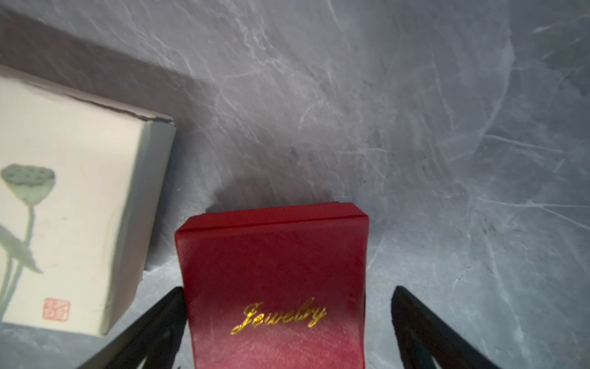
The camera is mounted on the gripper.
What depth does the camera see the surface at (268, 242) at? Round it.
about 0.09 m

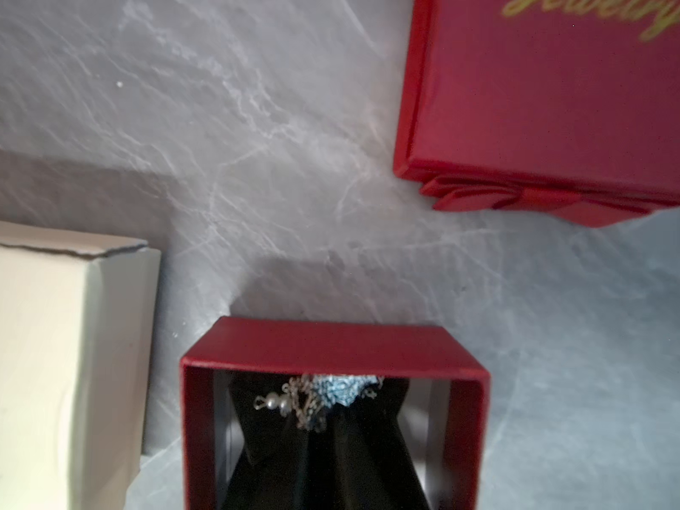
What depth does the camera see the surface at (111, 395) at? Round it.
about 0.08 m

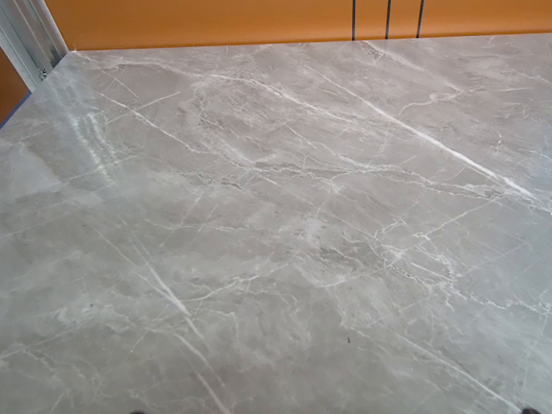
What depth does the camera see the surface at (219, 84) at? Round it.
about 0.35 m

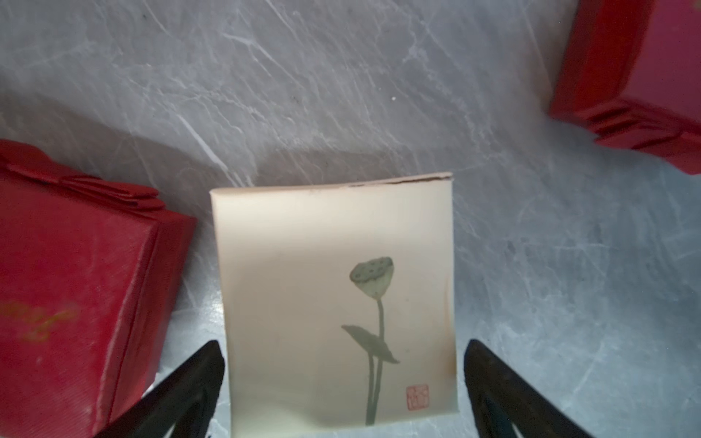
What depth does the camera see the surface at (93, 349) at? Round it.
about 0.09 m

